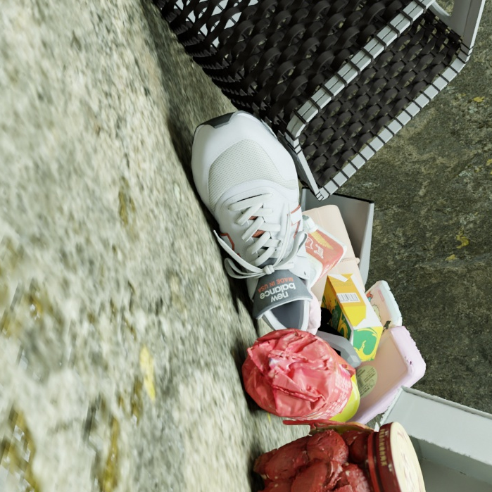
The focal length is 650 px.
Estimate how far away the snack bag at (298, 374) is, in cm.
57.6
